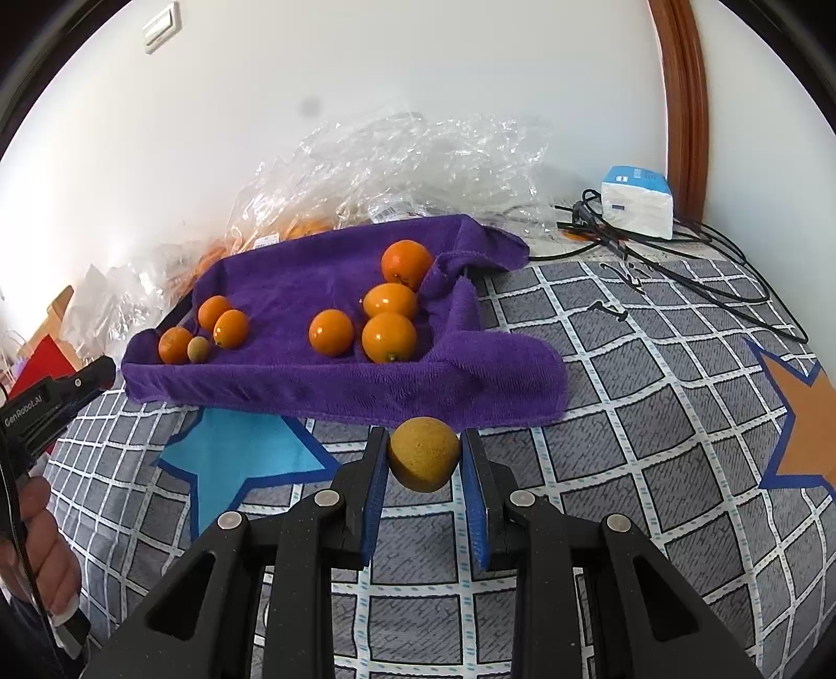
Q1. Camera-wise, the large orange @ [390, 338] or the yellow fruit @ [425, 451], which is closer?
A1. yellow fruit

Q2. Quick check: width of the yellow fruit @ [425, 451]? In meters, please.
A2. 0.025

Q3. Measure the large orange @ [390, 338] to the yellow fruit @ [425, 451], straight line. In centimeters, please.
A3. 9.2

